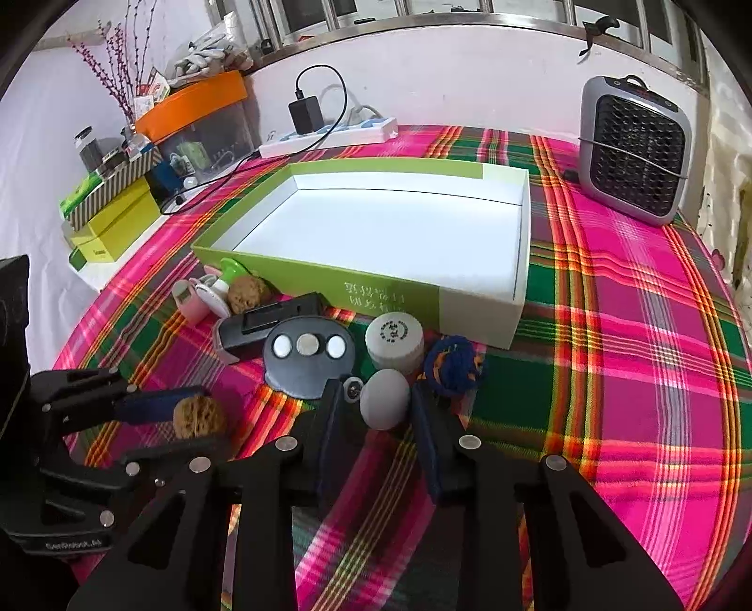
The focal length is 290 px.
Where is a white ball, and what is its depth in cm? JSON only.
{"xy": [385, 395], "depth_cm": 11.1}
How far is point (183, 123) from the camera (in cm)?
36.6
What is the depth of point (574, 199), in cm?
21.3
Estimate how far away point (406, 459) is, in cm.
11.0
